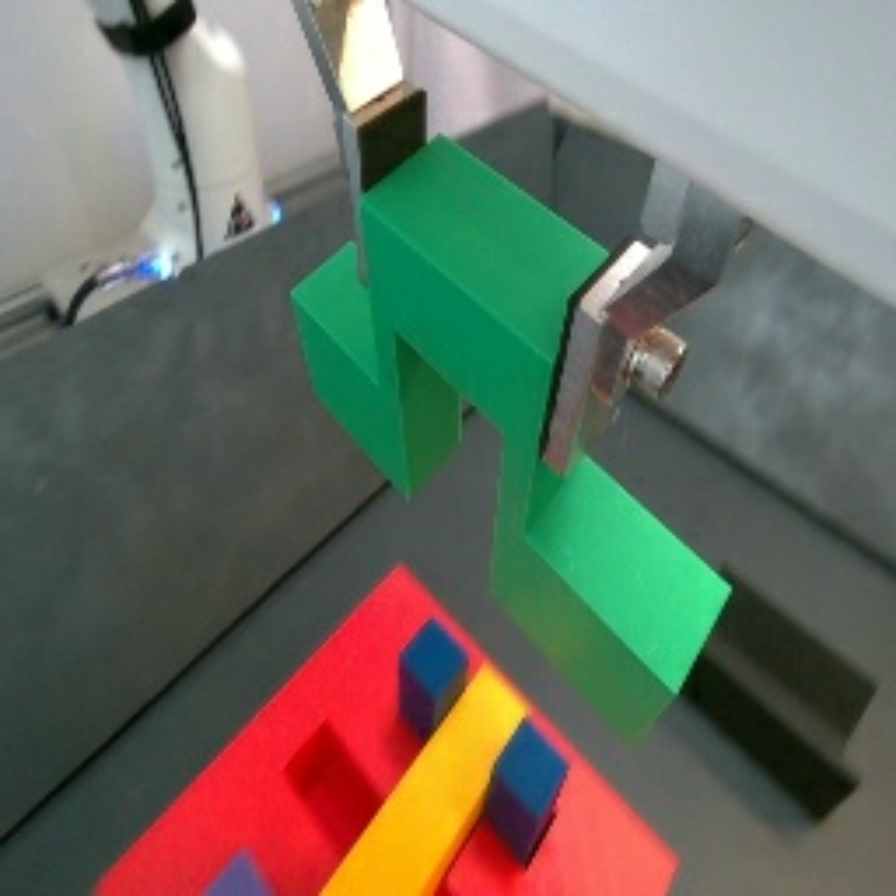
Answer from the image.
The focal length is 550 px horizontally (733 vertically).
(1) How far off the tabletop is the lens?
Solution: The camera is at 391 mm.
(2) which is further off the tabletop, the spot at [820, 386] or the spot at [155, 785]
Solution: The spot at [820, 386] is higher.
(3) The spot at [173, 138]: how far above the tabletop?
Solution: It's 185 mm up.
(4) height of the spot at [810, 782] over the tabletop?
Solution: Its height is 22 mm.
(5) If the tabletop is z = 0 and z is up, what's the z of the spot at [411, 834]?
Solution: It's 82 mm up.
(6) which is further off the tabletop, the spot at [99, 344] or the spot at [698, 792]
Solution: The spot at [99, 344] is higher.
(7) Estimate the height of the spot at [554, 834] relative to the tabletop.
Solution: Its height is 53 mm.
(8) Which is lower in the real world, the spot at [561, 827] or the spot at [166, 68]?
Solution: The spot at [561, 827] is lower.
